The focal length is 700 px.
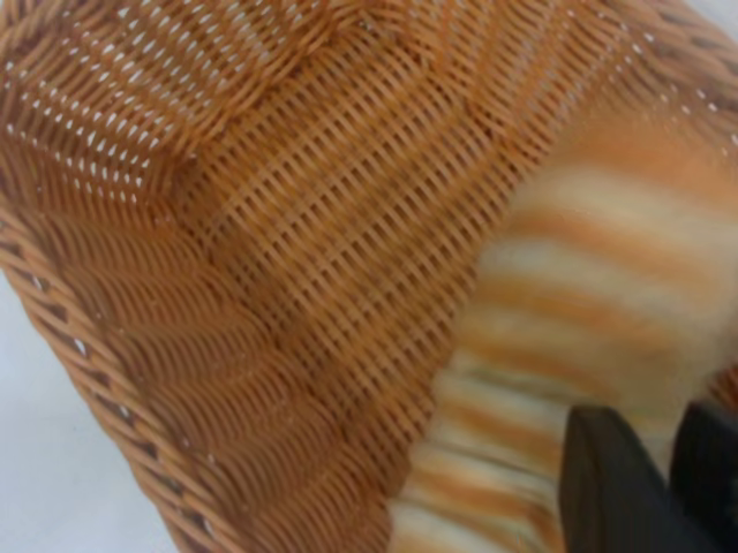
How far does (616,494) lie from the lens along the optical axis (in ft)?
0.31

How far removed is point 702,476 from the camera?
0.12 meters

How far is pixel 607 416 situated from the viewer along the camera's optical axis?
119mm

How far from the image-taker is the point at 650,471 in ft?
0.33

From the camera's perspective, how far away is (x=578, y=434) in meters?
0.12

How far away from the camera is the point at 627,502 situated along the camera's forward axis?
0.09 m

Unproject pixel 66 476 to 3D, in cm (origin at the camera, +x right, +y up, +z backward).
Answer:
(-12.5, -8.2, -29.8)

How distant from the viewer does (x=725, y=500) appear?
0.360 ft

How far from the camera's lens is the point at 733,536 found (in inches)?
4.26

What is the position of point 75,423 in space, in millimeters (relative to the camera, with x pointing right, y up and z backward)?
(-123, -60, -303)

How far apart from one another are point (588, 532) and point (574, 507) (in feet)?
0.03

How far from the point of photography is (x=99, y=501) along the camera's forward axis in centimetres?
29.2

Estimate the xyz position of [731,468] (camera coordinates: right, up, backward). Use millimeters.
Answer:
(56, -28, -108)
